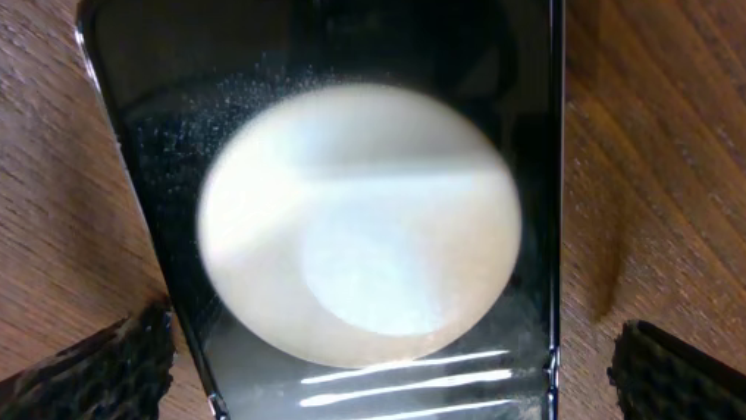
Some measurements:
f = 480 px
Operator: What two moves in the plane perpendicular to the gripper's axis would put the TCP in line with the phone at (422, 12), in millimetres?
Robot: right by 4 mm; up by 62 mm
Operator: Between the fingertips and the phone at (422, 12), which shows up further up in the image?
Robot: the phone at (422, 12)
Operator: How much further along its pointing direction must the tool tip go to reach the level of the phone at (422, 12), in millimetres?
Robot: ~6 mm
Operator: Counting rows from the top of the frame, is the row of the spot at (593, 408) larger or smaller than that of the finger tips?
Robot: larger
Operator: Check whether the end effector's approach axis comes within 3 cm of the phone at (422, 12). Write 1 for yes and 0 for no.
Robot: 0
